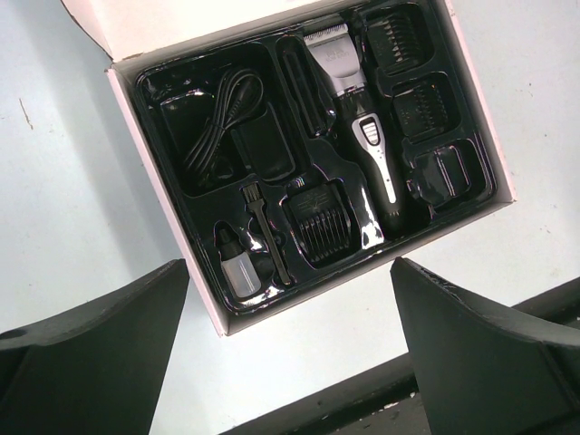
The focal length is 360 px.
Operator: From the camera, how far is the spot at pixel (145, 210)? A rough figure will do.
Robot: 30 cm
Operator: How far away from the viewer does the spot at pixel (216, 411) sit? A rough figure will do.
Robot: 32 cm
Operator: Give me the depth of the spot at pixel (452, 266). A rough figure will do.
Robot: 36 cm
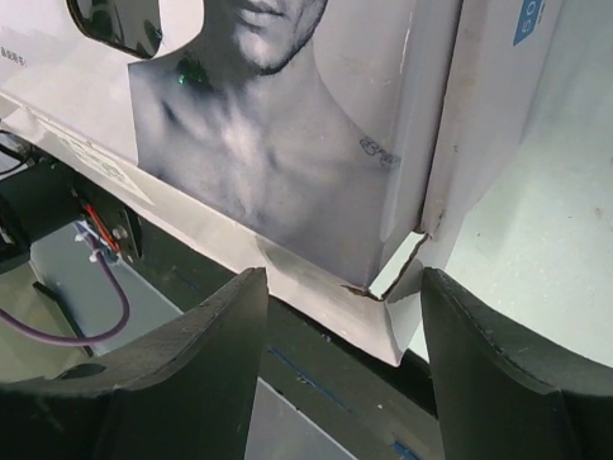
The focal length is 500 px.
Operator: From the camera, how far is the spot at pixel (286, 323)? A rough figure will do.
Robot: 38 cm
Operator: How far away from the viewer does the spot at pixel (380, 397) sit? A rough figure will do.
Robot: 34 cm
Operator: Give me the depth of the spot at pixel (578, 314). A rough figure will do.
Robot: 20 cm
